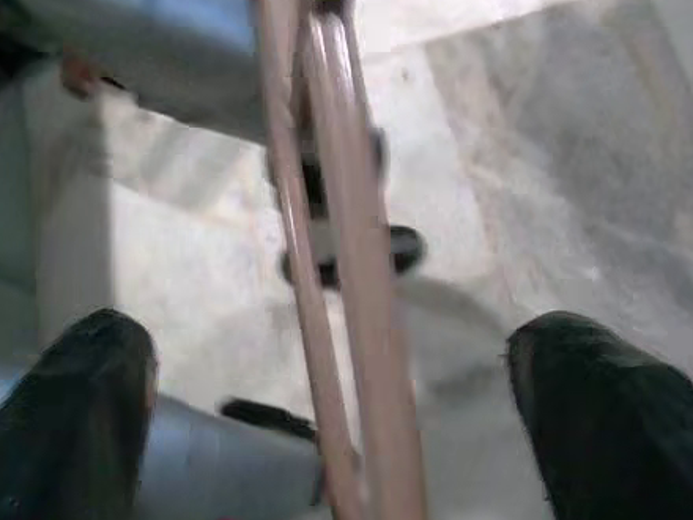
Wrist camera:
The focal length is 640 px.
Q: i need the depth for the spot at pixel 588,456
[A] 81 millimeters
[B] 174 millimeters
[C] 377 millimeters
[D] 37 millimeters
A: [A]
Q: How far away does the spot at pixel 514,356 sit from the point where this was shot?
[A] 316 millimeters
[B] 60 millimeters
[C] 182 millimeters
[D] 104 millimeters
A: [D]
Q: Depth estimate for the spot at pixel 268,358, please.
[A] 807 millimeters
[B] 2976 millimeters
[C] 5714 millimeters
[D] 1550 millimeters
A: [A]
Q: What's the camera's distance to the spot at pixel 468,237?
[A] 178 millimeters
[B] 491 millimeters
[C] 296 millimeters
[D] 815 millimeters
A: [D]
Q: What's the camera's distance to the spot at pixel 643,487?
[A] 18 millimeters
[B] 44 millimeters
[C] 28 millimeters
[D] 69 millimeters
A: [D]
Q: Give me the depth of the spot at pixel 449,131.
[A] 502 millimeters
[B] 292 millimeters
[C] 862 millimeters
A: [C]
